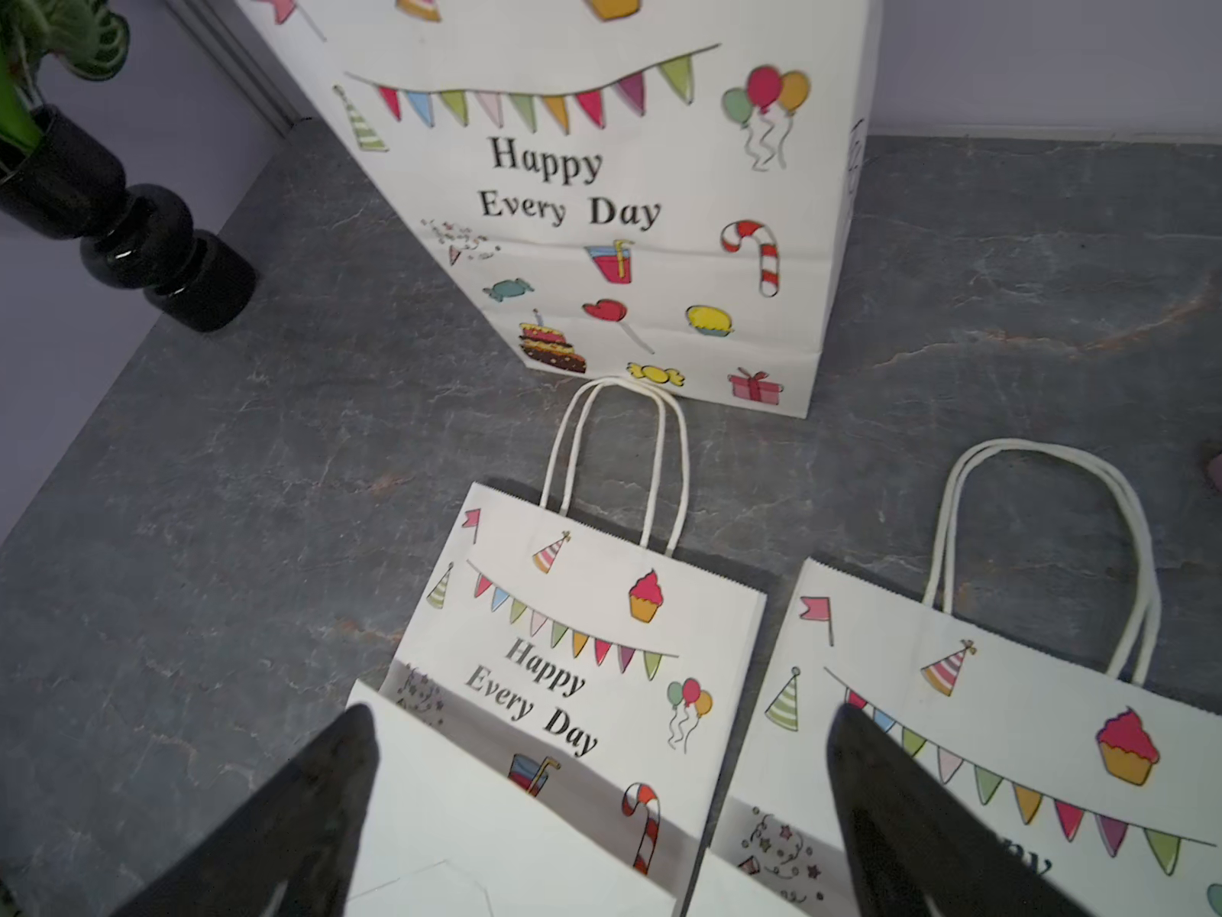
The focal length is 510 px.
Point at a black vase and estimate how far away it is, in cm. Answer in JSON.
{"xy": [60, 189], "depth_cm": 41.2}
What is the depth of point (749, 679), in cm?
27.9
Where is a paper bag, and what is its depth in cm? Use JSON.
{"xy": [574, 654], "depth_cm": 30.8}
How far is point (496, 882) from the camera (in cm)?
25.7
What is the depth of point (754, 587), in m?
0.295
